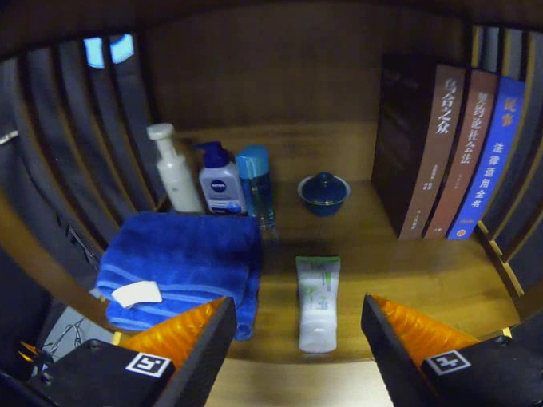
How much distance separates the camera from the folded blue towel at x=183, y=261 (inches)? 10.4 inches.
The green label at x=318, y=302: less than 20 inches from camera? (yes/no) Yes.
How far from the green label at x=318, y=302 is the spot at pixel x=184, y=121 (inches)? 14.8 inches.
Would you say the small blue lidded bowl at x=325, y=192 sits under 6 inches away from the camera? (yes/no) No.
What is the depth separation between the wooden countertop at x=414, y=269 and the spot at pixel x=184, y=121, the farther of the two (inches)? 4.8 inches.
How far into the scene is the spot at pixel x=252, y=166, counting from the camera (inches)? 11.8 inches.
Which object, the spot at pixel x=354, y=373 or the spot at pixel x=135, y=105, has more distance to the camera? The spot at pixel x=135, y=105.
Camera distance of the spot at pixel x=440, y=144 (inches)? 9.0 inches.
